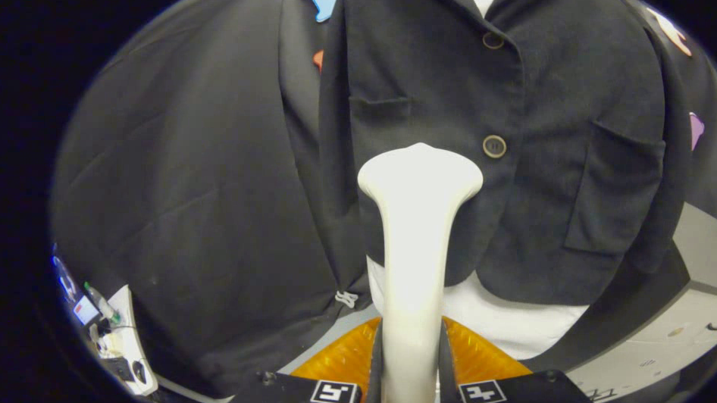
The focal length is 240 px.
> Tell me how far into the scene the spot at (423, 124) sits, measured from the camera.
around 23.5 centimetres
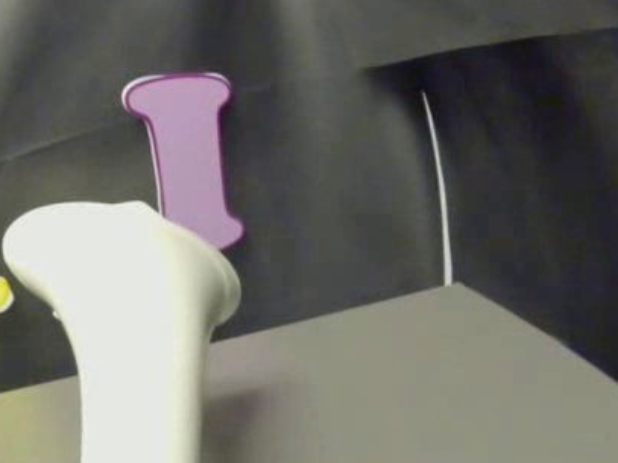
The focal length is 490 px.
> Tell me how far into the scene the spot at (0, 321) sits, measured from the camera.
around 51.8 centimetres
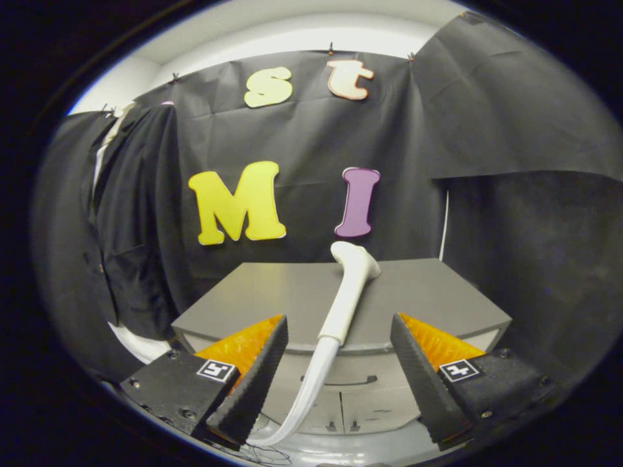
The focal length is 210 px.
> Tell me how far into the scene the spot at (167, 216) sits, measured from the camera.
around 72.2 centimetres
